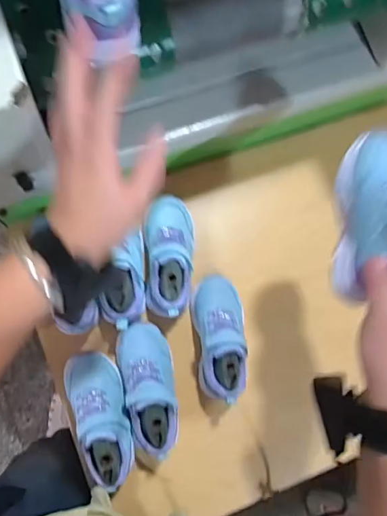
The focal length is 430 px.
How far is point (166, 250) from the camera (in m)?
0.546
